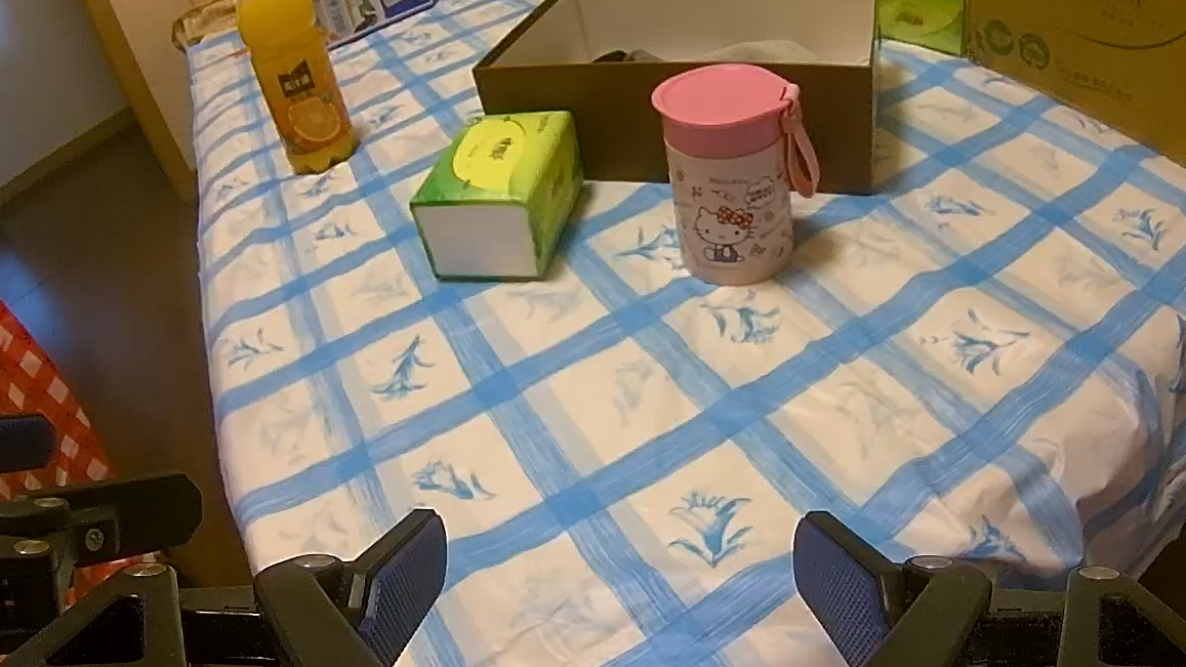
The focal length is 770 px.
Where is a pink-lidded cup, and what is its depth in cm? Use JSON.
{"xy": [733, 124], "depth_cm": 46.6}
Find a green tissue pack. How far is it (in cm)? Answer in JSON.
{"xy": [494, 203], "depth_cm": 55.0}
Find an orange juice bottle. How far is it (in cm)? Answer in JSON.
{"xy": [283, 36], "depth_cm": 71.6}
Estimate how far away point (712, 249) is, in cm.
54.1
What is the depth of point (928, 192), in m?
0.596
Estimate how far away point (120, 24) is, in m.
1.562
